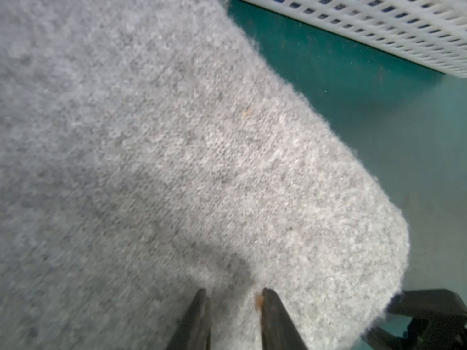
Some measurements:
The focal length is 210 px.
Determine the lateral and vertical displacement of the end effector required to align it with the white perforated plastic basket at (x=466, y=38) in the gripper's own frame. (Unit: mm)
Right by 145 millimetres and up by 105 millimetres
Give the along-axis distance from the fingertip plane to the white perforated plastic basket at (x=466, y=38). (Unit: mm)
96 millimetres
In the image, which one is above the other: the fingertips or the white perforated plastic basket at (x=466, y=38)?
The white perforated plastic basket at (x=466, y=38)
